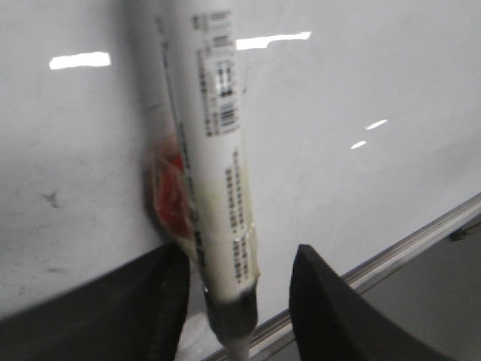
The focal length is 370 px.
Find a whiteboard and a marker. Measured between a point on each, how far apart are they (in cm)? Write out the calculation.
Whiteboard: pixel (398, 63), depth: about 15.5 cm
Marker: pixel (199, 40), depth: about 7.1 cm
Offset in the image plane: about 7.5 cm
Depth offset = 15.5 - 7.1 = 8.4 cm
Straight-line distance = sqrt(offset in the image plane^2 + depth offset^2) = sqrt(7.5^2 + 8.4^2) = 11.3 cm
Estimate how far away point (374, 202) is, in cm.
18.8
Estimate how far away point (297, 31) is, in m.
0.12
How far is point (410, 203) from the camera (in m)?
0.21
